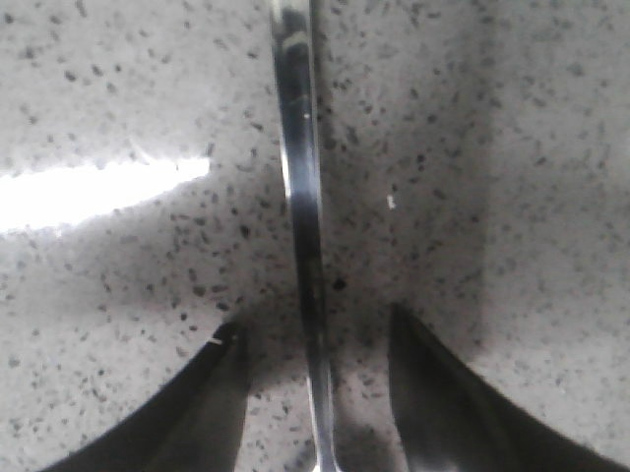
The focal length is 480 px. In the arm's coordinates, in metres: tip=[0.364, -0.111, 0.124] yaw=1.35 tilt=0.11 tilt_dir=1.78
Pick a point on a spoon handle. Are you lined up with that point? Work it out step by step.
Spoon handle: pixel (303, 226)
Where the gripper would land: (320, 336)
Offset right in the image ≈ -0.003 m
Offset up in the image ≈ 0.030 m
Image right, in the arm's axes = (cos(yaw), sin(yaw)) = (cos(1.35), sin(1.35)) = (0.219, 0.976)
Image up, in the arm's axes = (-sin(yaw), cos(yaw)) = (-0.976, 0.219)
Move = offset right × image right + offset up × image up = -0.003 × (0.219, 0.976) + 0.030 × (-0.976, 0.219) = (-0.030, 0.004) m
Goal = tip + move = (0.364, -0.111) + (-0.030, 0.004) = (0.334, -0.107) m
Length of the move = √((-0.030)² + 0.004²) = 0.030 m
Lined up (within 0.02 m)? 0.030 ≥ 0.02, so no
